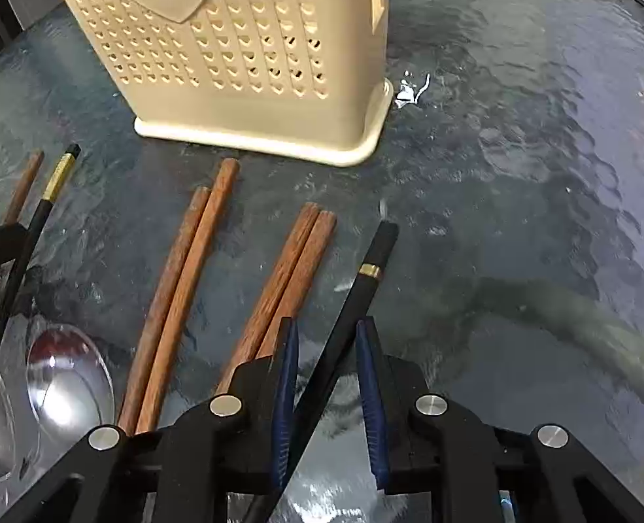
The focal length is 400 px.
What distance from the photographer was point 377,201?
162 mm

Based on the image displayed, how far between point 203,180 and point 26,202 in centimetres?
12.3

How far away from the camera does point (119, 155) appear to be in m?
0.20

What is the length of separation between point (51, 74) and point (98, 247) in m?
0.23

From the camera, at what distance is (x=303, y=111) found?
0.499ft

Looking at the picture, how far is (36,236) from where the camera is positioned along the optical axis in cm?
17.5

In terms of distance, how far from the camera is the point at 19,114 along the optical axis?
0.24 m

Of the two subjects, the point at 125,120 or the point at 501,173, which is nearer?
the point at 501,173

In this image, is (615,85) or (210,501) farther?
(615,85)

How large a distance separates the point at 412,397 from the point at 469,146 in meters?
0.13

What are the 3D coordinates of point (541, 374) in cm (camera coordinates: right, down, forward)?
(7.5, 4.1, 12.1)

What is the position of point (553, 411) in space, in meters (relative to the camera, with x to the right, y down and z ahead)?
(0.078, 0.053, 0.114)

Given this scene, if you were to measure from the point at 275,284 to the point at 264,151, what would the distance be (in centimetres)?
6.8

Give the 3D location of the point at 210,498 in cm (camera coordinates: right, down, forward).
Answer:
(-1.7, 3.8, 5.4)

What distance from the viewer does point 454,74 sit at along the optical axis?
195 mm

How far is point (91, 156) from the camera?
0.20 m

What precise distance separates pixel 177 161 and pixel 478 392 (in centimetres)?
16.8

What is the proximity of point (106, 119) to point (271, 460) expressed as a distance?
9.04 inches

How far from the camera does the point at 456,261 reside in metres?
0.14

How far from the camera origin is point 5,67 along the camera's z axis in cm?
30.8

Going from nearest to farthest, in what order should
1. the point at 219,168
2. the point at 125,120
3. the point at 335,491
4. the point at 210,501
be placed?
the point at 210,501, the point at 335,491, the point at 219,168, the point at 125,120

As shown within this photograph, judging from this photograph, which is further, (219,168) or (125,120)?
(125,120)

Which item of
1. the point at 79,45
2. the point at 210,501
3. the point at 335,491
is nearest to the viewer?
the point at 210,501
